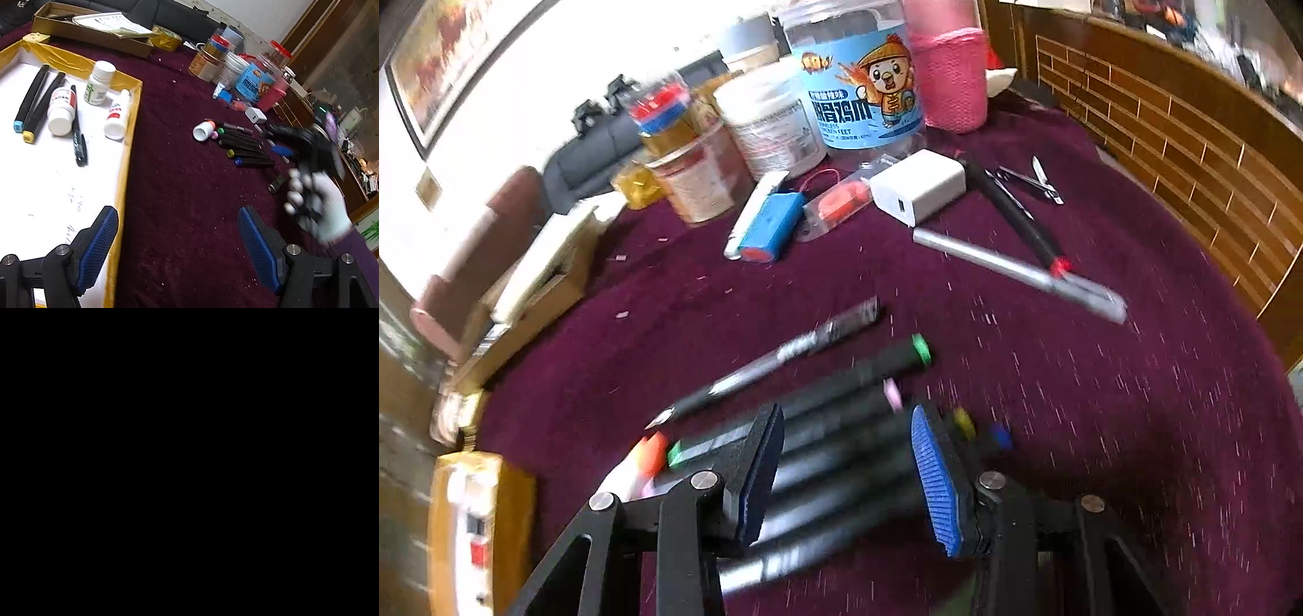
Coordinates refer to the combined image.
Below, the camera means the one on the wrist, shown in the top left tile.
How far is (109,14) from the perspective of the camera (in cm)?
46.1

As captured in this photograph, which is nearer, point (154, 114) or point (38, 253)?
point (38, 253)

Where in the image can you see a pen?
[78,133]

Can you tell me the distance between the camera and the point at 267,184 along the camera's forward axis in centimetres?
39.4

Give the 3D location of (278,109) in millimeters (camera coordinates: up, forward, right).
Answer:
(338, 1401, 668)

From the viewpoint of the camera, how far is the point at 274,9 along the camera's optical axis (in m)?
1.452

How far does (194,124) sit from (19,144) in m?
0.296

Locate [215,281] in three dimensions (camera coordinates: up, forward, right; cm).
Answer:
(-14.3, 19.5, 3.1)

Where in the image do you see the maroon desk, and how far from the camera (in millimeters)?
[188, 169], 293 millimeters

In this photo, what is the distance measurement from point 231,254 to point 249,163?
0.196 m

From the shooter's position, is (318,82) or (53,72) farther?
(318,82)

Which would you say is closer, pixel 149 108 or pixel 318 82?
pixel 149 108

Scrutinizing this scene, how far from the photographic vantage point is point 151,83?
1.311 feet

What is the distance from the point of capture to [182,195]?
0.254 m

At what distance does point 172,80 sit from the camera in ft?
1.516

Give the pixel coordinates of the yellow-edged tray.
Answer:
(126,149)

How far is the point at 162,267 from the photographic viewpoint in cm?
17.7

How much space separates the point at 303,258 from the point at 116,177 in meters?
0.195

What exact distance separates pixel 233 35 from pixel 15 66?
0.635m

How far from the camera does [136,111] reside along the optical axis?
0.246 meters
